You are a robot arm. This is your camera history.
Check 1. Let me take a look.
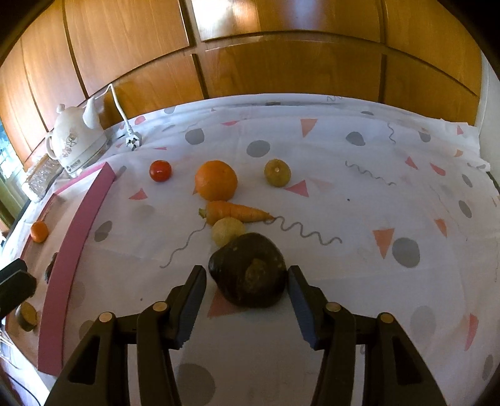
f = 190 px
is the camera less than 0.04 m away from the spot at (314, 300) no
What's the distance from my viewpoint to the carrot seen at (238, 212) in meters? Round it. roughly 0.16 m
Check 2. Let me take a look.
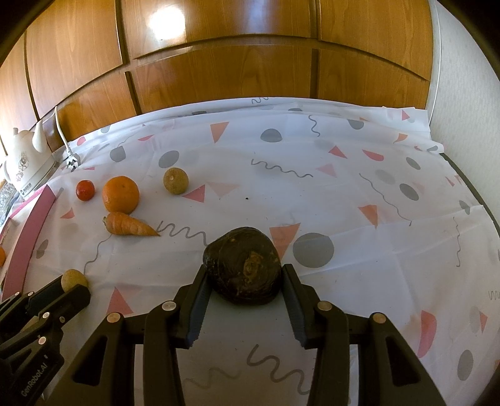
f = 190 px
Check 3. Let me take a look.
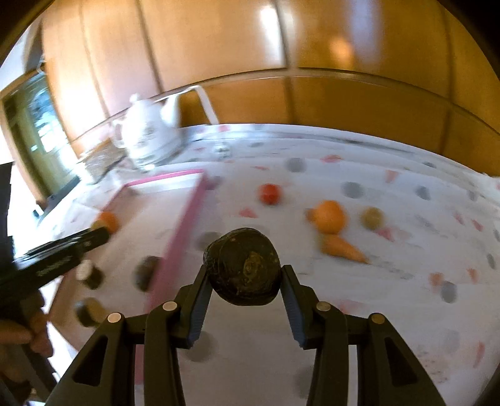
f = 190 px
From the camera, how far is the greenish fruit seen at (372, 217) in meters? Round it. roughly 0.19 m
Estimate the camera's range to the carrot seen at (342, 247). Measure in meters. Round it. roughly 0.18 m
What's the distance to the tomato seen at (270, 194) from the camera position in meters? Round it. roughly 0.24 m
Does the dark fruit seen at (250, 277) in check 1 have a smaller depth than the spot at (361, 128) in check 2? yes
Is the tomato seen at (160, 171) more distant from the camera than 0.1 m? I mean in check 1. yes
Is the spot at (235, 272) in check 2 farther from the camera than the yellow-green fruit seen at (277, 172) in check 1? no
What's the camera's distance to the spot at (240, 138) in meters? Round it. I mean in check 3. roughly 0.43 m
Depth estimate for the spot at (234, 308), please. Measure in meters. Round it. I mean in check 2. roughly 0.11 m
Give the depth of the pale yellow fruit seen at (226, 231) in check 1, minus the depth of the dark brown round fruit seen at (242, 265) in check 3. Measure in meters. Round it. 0.03 m
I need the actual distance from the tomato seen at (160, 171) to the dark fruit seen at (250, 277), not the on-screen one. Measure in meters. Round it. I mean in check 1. roughly 0.17 m
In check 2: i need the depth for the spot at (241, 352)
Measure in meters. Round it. roughly 0.09 m
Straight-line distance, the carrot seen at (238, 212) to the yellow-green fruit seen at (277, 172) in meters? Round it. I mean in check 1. roughly 0.06 m
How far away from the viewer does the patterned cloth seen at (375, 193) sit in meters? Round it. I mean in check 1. roughly 0.16 m
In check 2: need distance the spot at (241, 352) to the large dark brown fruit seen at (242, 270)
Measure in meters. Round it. roughly 0.05 m
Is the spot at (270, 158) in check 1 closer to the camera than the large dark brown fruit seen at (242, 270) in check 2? no
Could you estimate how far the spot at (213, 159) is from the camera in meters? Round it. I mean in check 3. roughly 0.38 m
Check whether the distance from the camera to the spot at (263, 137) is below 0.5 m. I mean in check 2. yes
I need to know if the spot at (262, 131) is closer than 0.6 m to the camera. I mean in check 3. yes
